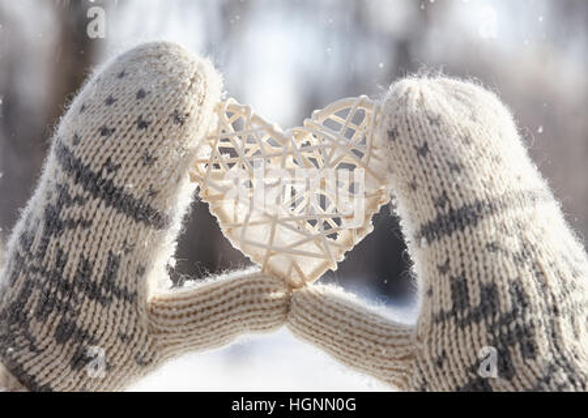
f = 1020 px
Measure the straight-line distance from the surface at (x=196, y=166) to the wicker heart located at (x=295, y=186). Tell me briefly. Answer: That's roughly 6.0 cm.
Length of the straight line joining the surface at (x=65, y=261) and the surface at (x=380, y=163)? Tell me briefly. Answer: About 18.7 cm apart.
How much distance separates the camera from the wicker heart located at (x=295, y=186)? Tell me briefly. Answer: Estimated at 60.7 cm.
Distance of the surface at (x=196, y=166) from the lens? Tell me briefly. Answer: It's 60.8 cm away.
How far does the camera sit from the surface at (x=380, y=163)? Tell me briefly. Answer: 59.0 cm or so.
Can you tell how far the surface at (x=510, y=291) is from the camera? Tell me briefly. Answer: Roughly 54.0 cm.
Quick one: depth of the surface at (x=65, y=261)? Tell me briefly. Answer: Maybe 57.4 cm.
